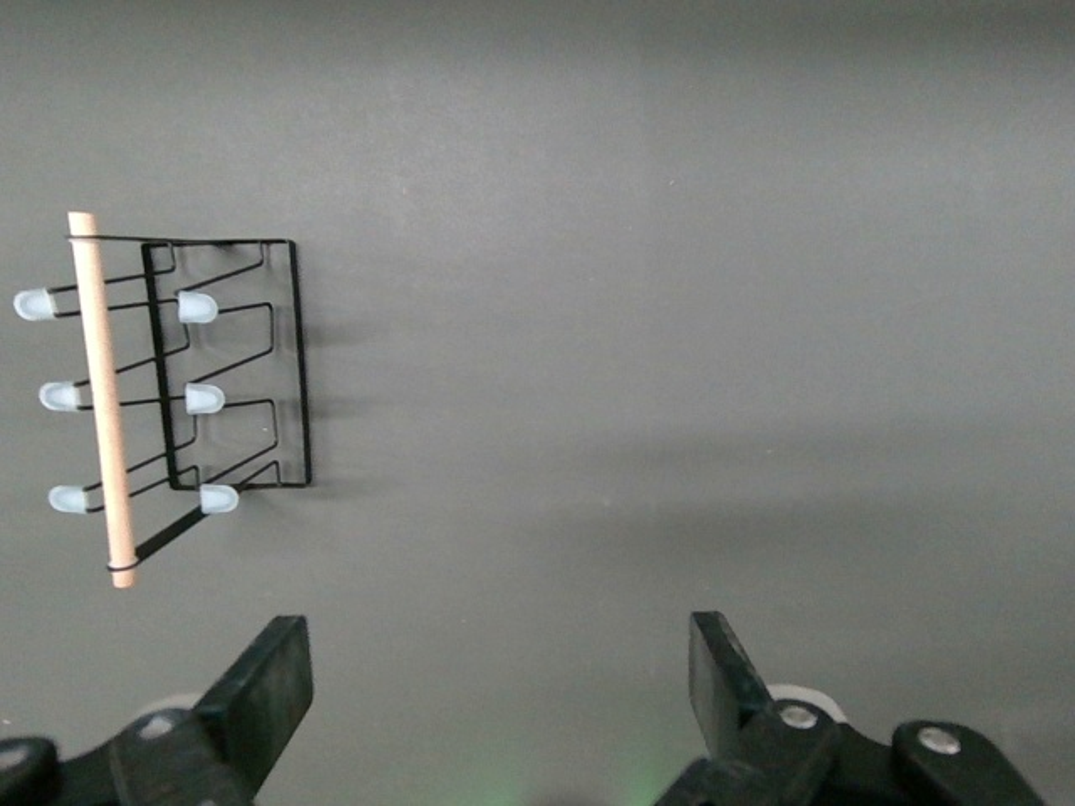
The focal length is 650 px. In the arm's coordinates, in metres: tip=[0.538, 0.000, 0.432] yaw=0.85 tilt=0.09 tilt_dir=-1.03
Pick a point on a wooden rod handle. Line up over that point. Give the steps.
Wooden rod handle: at (84, 225)
Going straight down, the gripper lands at: (544, 397)
Offset right in the image ≈ -0.279 m
Offset up in the image ≈ 0.139 m
Image right, in the arm's axes = (cos(yaw), sin(yaw)) = (cos(0.85), sin(0.85)) = (0.660, 0.751)
Image up, in the arm's axes = (-sin(yaw), cos(yaw)) = (-0.751, 0.660)
Move = offset right · image right + offset up · image up = -0.279 · (0.660, 0.751) + 0.139 · (-0.751, 0.660) = (-0.289, -0.118) m
New position = tip + move = (0.538, 0.000) + (-0.289, -0.118) = (0.249, -0.118) m
Length of the move = √((-0.289)² + (-0.118)²) = 0.312 m
Already lined up (within 0.02 m)? 0.312 ≥ 0.02, so no
